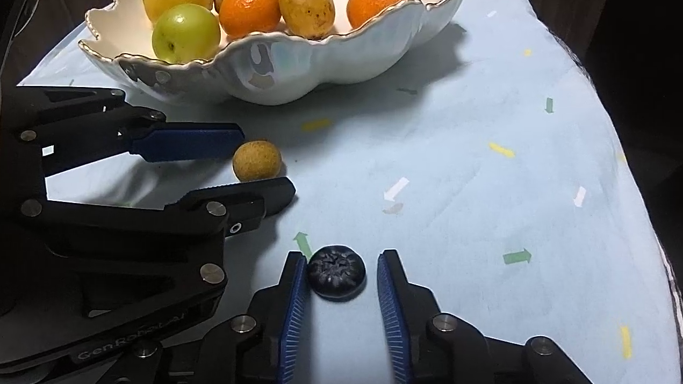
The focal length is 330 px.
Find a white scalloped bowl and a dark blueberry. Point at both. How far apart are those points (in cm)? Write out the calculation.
White scalloped bowl: pixel (281, 73), depth ≈ 13.4 cm
Dark blueberry: pixel (336, 272), depth ≈ 11.4 cm
Offset in the image plane ≈ 8.1 cm
Depth offset = 13.4 - 11.4 = 2.0 cm
Straight-line distance = √(offset in the image plane² + depth offset²) = √(8.1² + 2.0²) = 8.3 cm
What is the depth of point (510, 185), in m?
0.144
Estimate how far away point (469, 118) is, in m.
0.173
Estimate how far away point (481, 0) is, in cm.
27.2
